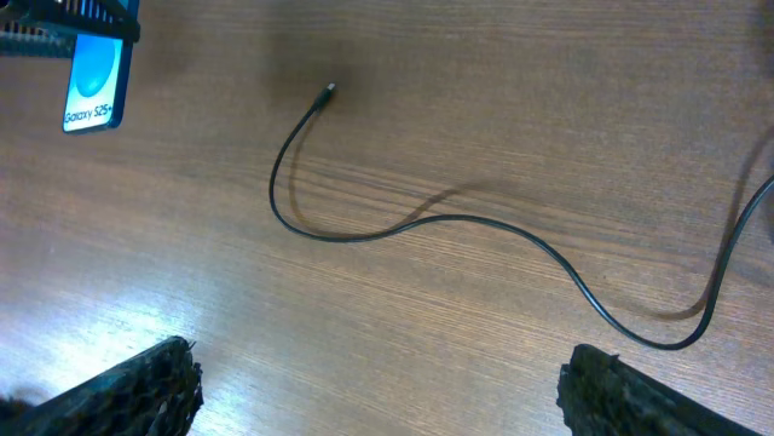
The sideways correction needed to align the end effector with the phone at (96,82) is 23.4 centimeters to the left.
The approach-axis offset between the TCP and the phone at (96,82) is 25.8 centimeters.
